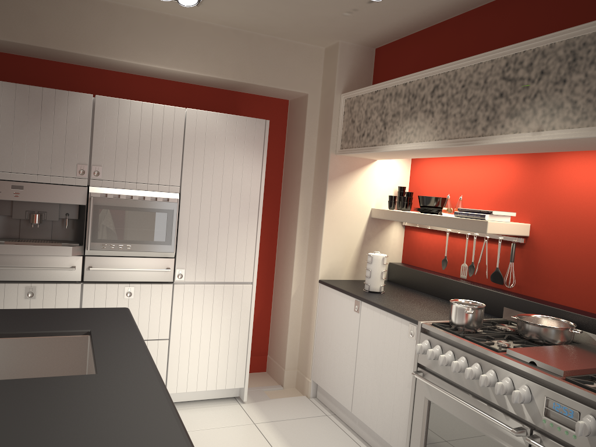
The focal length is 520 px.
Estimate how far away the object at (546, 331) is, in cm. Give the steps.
Edges: (511, 318), (580, 331)
Actual size ≈ 39.3 cm
Size in pixels = sqrt((580 - 511)^2 + (331 - 318)^2) = 70 px
Distance from the camera = focal length * actual size / size in pixels = 520 * 39.3 / 70 = 291.9 cm
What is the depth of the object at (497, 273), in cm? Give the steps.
Edges: (499, 237), (501, 284)
Actual size ≈ 32.8 cm
Size in pixels = sqrt((501 - 499)^2 + (284 - 237)^2) = 47 px
Distance from the camera = focal length * actual size / size in pixels = 520 * 32.8 / 47 = 362.9 cm
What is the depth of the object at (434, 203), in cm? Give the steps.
Edges: (418, 200), (445, 203)
Actual size ≈ 21.5 cm
Size in pixels = sqrt((445 - 418)^2 + (203 - 200)^2) = 27 px
Distance from the camera = focal length * actual size / size in pixels = 520 * 21.5 / 27 = 414.1 cm
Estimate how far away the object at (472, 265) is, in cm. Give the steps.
Edges: (474, 234), (471, 276)
Actual size ≈ 30.7 cm
Size in pixels = sqrt((474 - 471)^2 + (276 - 234)^2) = 42 px
Distance from the camera = focal length * actual size / size in pixels = 520 * 30.7 / 42 = 380.1 cm
